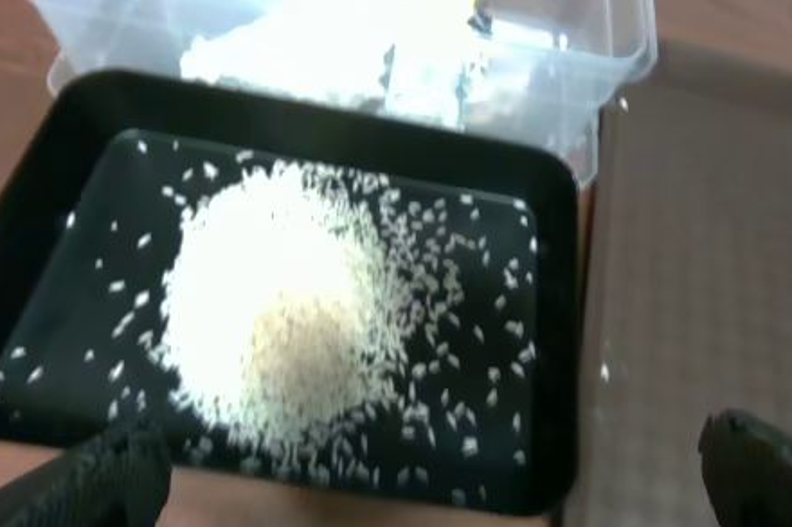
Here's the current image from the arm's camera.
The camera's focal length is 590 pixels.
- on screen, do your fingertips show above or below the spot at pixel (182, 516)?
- Above.
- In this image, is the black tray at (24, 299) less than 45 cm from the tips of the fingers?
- Yep.
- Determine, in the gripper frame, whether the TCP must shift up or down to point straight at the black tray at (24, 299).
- Down.
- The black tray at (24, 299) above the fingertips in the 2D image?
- Yep.
